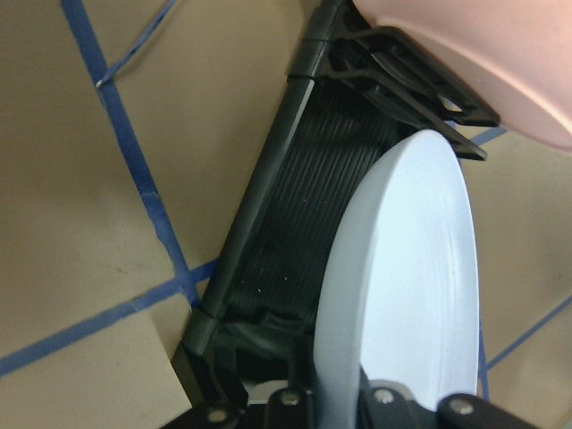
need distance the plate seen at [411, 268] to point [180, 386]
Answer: 16.7 cm
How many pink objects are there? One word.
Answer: One
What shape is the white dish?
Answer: Round with a raised rim
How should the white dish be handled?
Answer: Grip it firmly but gently by the rim and lift it clear of the black rack without knocking anything.
